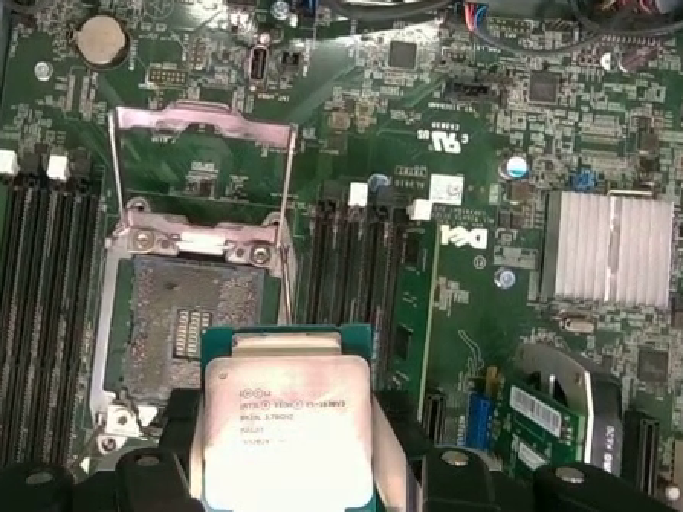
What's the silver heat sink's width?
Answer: 1.9 inches
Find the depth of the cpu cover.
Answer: 9.7 inches
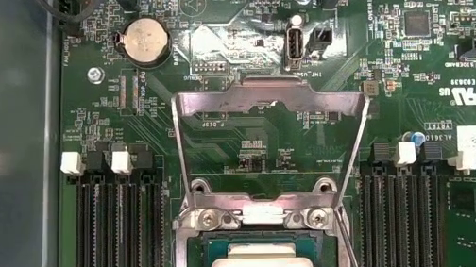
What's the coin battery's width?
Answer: 0.9 inches
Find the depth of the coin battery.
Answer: 6.5 inches
